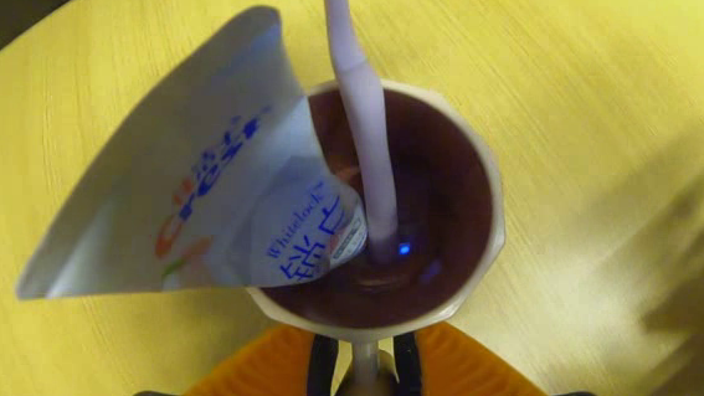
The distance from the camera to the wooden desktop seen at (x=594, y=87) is 233 mm.
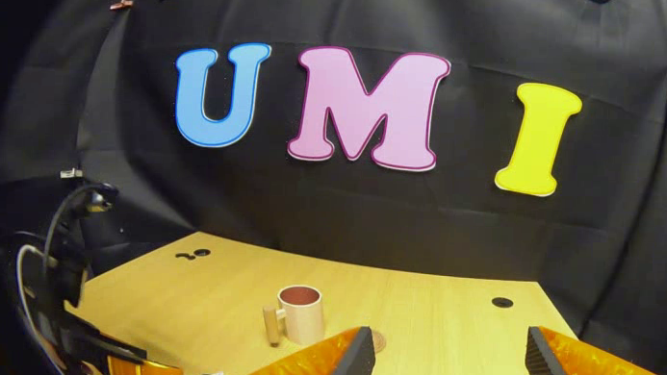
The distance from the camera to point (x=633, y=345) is 419 mm.
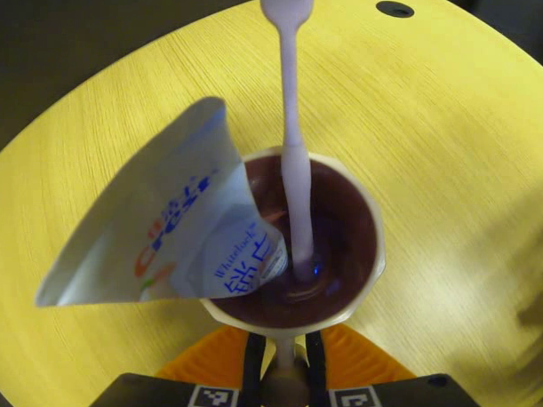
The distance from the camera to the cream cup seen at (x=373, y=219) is 100 mm.
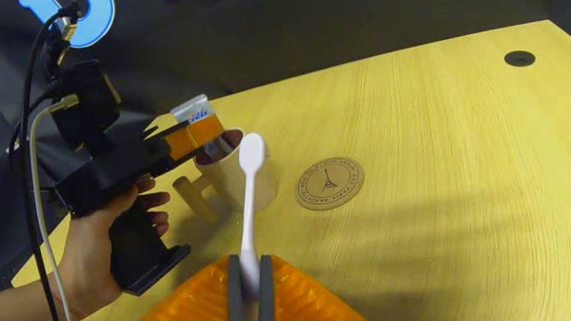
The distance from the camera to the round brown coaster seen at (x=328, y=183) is 366 mm.
